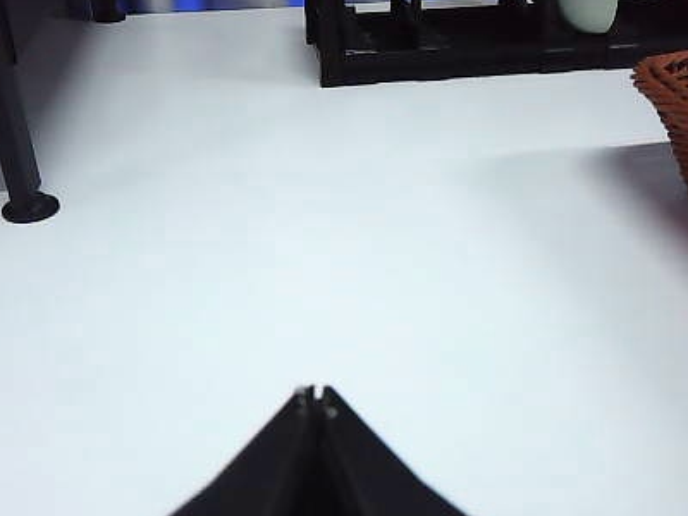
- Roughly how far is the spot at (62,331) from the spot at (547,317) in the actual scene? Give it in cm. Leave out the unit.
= 20
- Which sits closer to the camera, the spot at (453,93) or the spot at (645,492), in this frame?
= spot at (645,492)
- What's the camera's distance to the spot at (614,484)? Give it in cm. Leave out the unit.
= 26
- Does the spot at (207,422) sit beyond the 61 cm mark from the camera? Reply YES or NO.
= NO
